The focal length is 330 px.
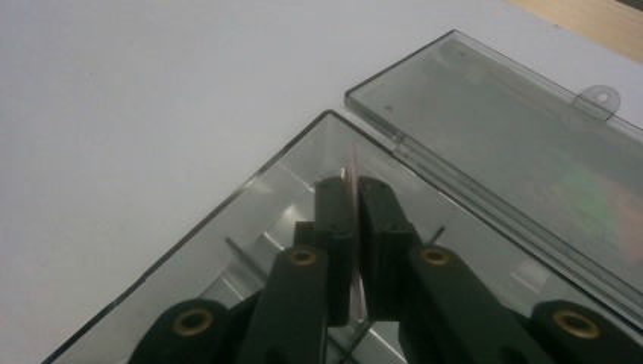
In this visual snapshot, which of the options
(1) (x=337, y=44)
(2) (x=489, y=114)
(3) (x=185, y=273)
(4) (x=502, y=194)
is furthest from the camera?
(1) (x=337, y=44)

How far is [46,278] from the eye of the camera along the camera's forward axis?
142mm

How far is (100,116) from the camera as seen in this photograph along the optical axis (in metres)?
0.182

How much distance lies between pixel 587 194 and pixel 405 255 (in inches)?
5.67

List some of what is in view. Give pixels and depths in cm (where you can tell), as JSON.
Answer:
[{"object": "thin pinkish card", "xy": [354, 161]}, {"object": "open lid", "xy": [501, 129], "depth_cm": 17.8}]

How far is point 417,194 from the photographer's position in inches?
5.00

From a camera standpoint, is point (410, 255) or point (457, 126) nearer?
point (410, 255)

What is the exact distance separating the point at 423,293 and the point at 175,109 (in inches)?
6.71

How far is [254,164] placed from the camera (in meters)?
0.169

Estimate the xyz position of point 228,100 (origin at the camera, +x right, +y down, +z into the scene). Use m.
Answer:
(-0.052, -0.047, 0.188)

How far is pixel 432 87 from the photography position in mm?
191

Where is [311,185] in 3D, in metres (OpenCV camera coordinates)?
(-0.004, 0.001, 0.160)

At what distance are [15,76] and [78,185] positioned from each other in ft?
0.311

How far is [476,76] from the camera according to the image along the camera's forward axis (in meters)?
0.195

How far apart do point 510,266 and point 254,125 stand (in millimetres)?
137

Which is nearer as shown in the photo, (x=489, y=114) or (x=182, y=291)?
(x=182, y=291)

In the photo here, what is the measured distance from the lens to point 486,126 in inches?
7.03

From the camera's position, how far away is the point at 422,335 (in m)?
0.064
